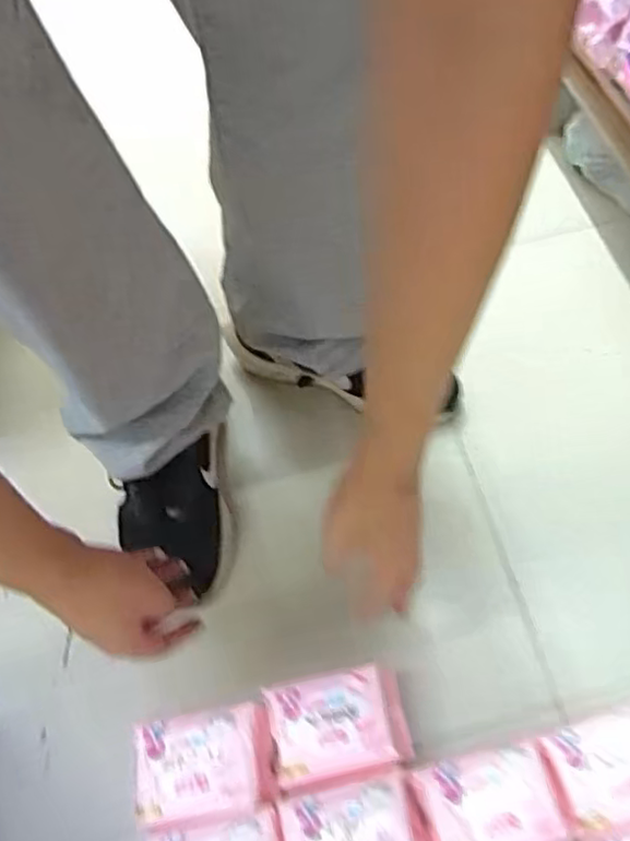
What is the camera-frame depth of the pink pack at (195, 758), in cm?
56.3
